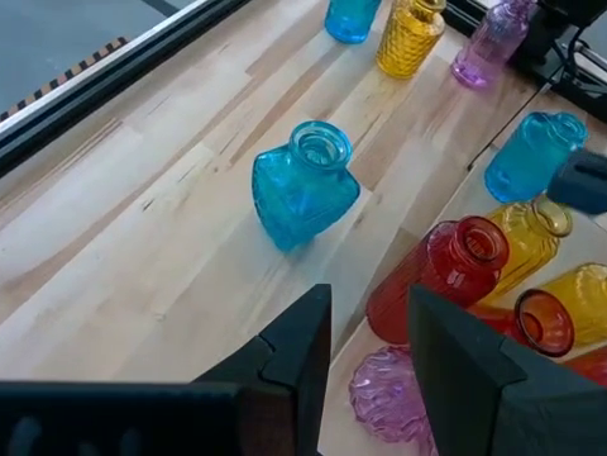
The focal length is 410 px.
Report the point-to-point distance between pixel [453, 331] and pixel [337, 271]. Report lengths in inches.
12.6 inches
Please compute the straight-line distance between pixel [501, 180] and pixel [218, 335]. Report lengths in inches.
12.9 inches
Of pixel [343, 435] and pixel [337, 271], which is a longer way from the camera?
Pixel [337, 271]
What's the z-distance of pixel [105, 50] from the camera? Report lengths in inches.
62.1 inches
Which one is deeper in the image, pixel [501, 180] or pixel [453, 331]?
Pixel [501, 180]
